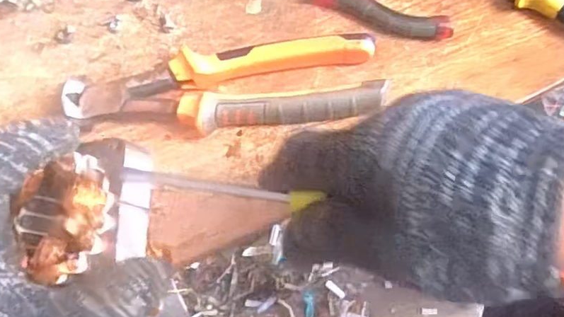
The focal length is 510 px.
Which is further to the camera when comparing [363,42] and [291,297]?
[291,297]

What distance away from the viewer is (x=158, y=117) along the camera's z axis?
0.337m

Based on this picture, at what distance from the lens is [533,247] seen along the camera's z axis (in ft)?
0.489

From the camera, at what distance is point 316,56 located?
0.332m

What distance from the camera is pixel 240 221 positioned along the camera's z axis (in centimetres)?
32.6

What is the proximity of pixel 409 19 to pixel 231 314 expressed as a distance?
2.677 ft

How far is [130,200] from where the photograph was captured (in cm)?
28.0

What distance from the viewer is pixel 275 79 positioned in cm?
34.9

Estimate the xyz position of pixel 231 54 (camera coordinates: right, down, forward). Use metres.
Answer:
(-0.031, -0.066, 0.338)

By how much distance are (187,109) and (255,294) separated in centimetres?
75.4

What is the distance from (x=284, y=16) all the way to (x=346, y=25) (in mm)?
44

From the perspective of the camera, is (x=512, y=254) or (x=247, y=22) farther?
(x=247, y=22)

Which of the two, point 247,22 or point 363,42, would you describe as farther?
point 247,22

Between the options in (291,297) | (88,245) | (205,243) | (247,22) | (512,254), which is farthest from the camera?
(291,297)

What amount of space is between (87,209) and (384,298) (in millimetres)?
788

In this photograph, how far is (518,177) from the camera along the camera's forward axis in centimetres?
15.5

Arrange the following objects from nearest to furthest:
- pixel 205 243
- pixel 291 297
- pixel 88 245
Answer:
1. pixel 88 245
2. pixel 205 243
3. pixel 291 297

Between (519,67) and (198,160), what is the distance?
224mm

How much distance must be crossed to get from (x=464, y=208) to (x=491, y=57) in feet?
0.698

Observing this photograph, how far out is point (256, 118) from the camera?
0.324 m

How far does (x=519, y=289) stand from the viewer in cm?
15.9

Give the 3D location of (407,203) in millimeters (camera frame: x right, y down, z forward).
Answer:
(43, 15, 168)

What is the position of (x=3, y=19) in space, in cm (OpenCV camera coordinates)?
(-18.8, -9.5, 38.5)
